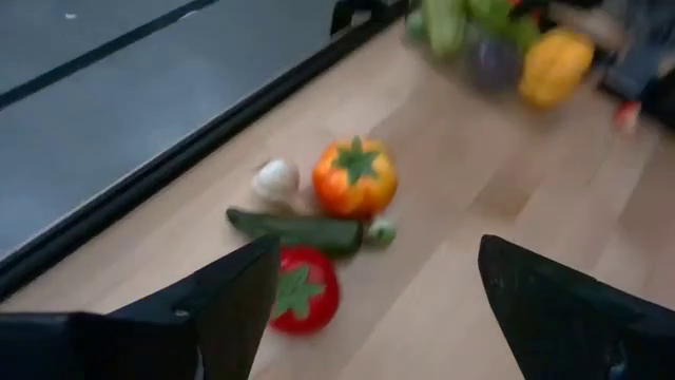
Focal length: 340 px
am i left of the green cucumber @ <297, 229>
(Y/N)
N
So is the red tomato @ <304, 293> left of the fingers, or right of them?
left
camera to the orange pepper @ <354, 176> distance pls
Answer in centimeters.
29.8
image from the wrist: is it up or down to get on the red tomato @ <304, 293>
down
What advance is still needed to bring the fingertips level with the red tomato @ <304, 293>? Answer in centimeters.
11.0
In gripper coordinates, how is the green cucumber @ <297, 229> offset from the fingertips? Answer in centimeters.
4.8 to the left; 7.6 down; 17.4 forward
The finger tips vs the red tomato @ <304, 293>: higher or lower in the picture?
higher
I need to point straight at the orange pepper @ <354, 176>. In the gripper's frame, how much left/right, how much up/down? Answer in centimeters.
0.1 to the right; 3.3 down
